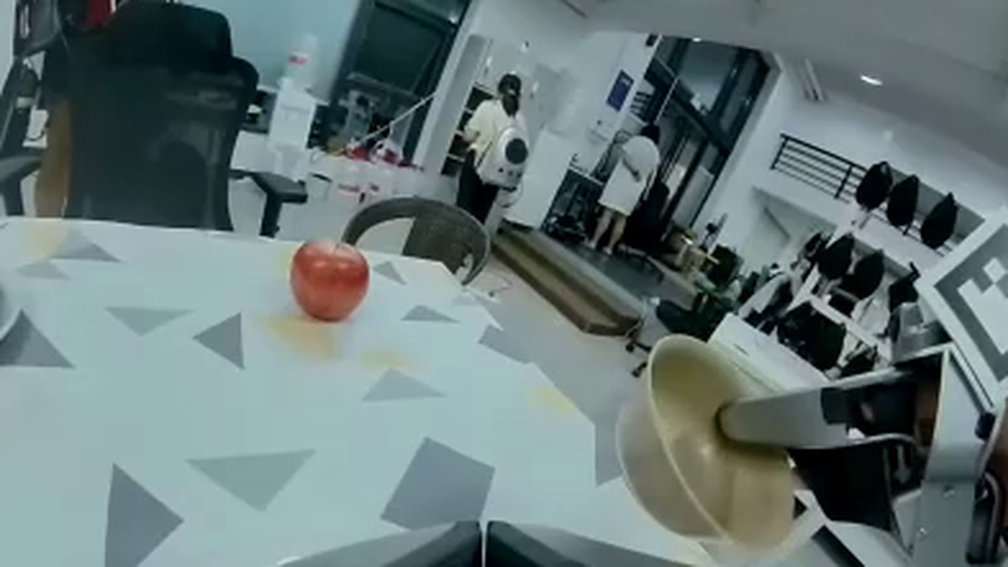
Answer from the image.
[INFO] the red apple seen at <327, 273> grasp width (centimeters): 7.4
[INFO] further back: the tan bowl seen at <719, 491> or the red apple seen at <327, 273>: red apple
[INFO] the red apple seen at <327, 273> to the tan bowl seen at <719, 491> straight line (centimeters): 35.2
